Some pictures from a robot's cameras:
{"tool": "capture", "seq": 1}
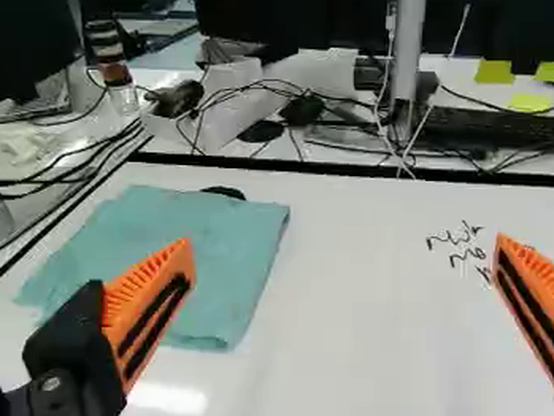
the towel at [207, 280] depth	0.426 m
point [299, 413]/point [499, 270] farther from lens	point [299, 413]
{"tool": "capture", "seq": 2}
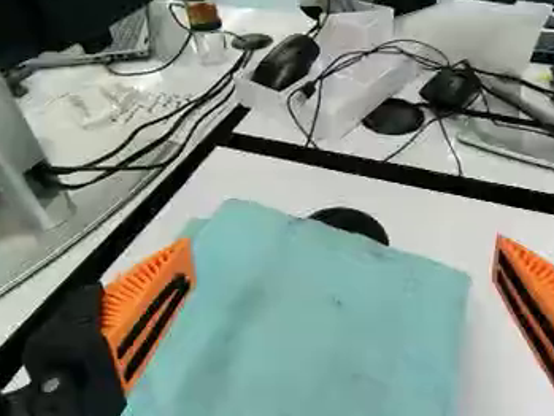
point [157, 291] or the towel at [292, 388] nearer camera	point [157, 291]
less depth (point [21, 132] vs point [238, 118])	point [21, 132]
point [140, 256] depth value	0.367 m
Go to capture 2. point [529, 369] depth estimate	0.259 m
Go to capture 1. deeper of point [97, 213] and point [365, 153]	point [365, 153]
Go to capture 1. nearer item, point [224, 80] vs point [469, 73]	point [224, 80]
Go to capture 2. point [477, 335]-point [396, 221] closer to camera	point [477, 335]
